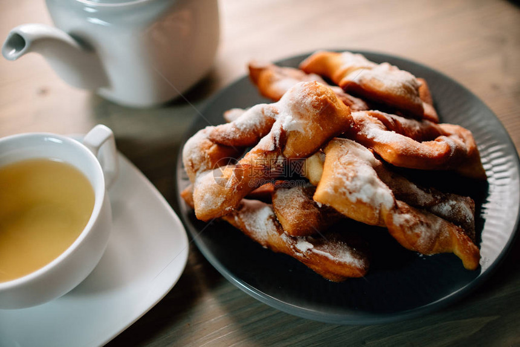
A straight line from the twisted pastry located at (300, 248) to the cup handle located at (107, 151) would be 13.0 cm long.
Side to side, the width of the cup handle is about 1.3 cm.
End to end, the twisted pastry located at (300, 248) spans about 10.8 cm.
